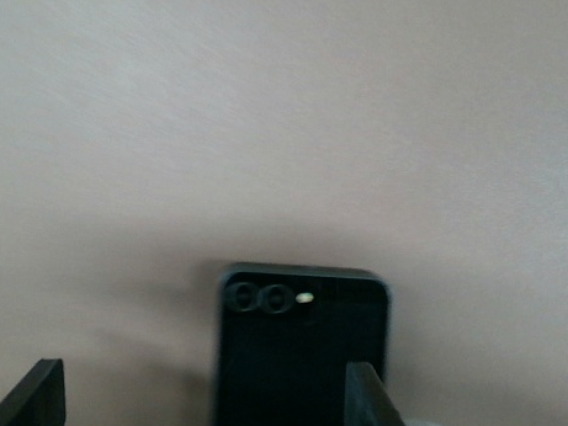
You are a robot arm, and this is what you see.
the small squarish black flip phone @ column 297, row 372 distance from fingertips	4 cm.
